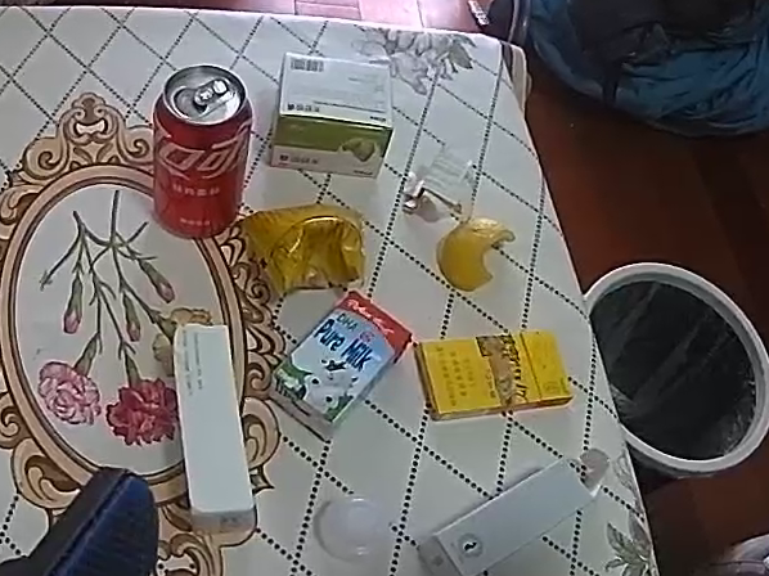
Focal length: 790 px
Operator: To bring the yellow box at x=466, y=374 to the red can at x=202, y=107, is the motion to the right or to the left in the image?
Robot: left
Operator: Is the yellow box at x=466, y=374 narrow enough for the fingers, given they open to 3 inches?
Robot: yes
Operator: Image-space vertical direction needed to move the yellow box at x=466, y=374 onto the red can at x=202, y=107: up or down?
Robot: up
